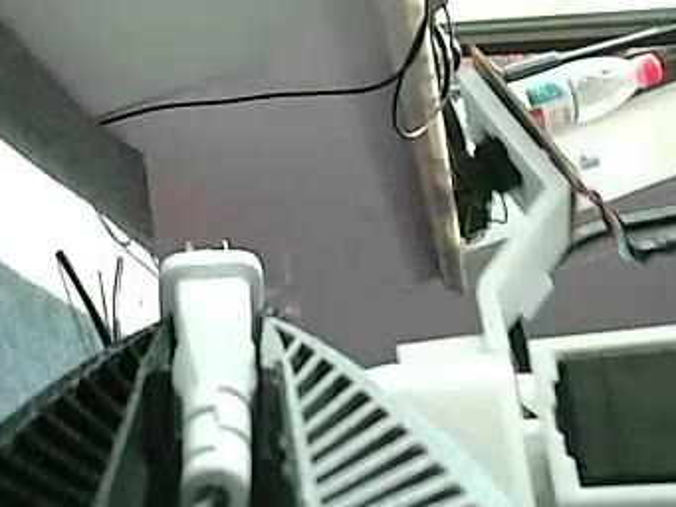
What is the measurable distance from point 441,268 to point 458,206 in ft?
0.503

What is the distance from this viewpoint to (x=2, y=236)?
17.06 inches

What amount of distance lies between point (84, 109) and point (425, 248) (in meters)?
0.503

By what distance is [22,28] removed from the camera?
523 mm

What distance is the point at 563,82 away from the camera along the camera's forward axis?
859mm

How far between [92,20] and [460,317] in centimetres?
87.9

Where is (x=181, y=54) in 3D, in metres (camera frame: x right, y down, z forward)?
(-0.104, -0.133, 0.583)

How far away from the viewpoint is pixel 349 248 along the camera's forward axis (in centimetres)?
97.7

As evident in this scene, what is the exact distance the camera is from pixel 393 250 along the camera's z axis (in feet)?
3.315

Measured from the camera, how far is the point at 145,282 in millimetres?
606

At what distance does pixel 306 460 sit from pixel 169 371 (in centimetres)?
2.8

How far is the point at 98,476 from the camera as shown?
98mm

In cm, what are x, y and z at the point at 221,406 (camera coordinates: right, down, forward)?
(-1.5, 2.0, 11.4)

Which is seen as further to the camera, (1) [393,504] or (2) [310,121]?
(2) [310,121]

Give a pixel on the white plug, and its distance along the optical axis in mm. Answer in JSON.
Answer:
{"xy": [209, 365], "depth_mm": 119}

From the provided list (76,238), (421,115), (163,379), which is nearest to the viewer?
(163,379)

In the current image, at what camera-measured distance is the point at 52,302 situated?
0.462m

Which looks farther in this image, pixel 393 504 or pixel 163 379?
pixel 163 379
